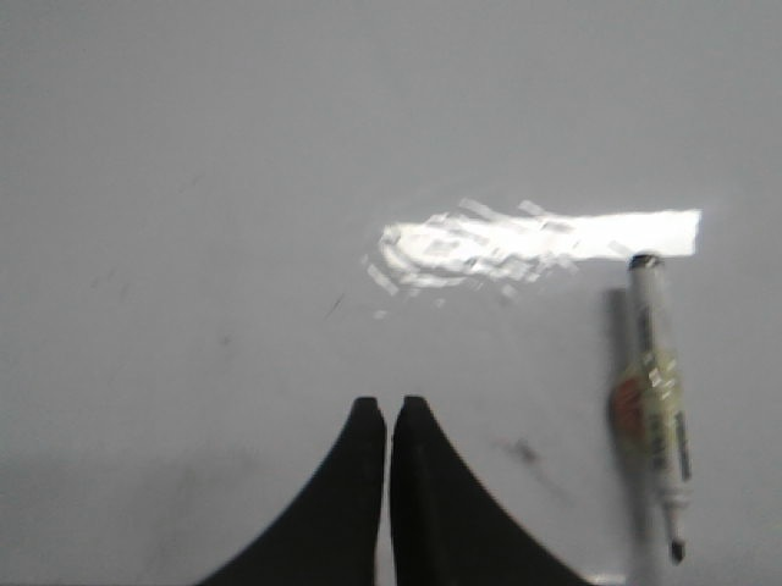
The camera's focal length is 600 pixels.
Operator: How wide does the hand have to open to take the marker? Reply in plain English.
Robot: roughly 0.7 inches
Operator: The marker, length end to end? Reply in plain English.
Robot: I'd put the marker at 5.2 inches.
